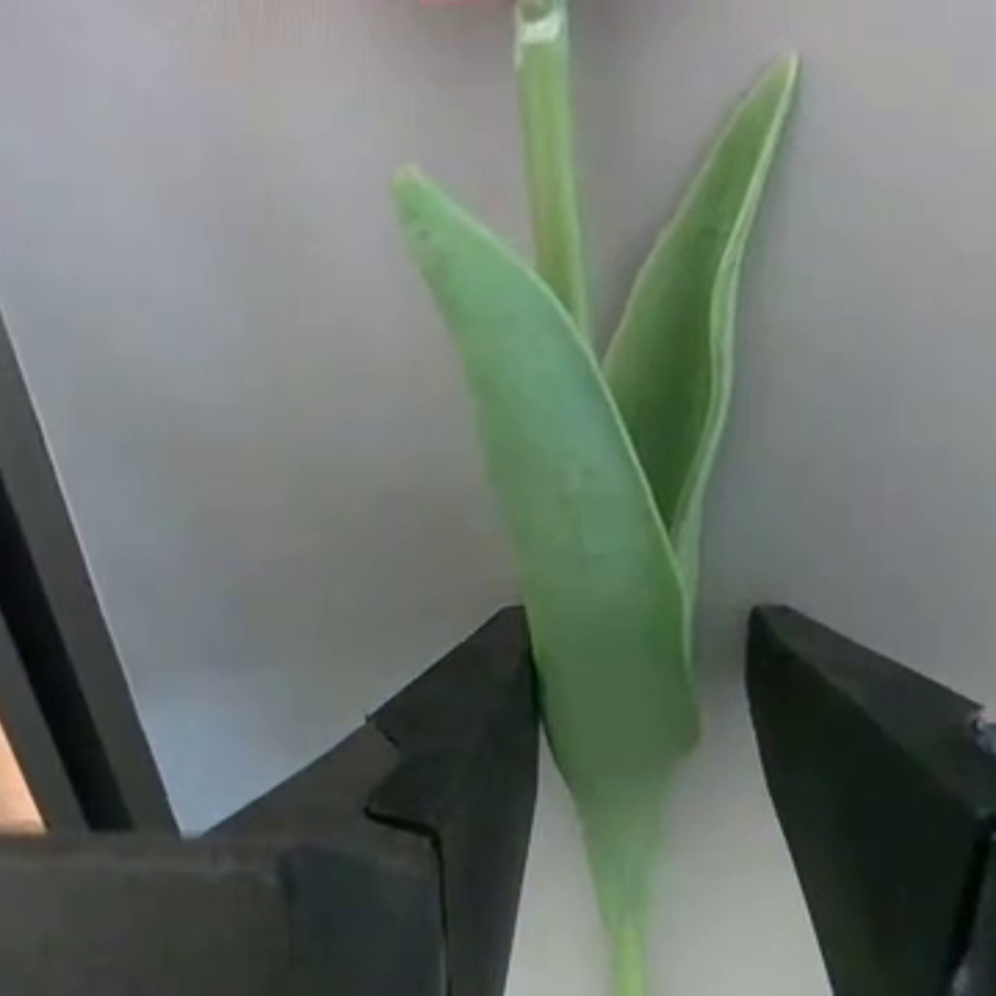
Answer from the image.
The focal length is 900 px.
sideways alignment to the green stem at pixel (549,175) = left 0.011 meters
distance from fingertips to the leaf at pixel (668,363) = 0.039 meters
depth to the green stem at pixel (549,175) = 0.083 meters
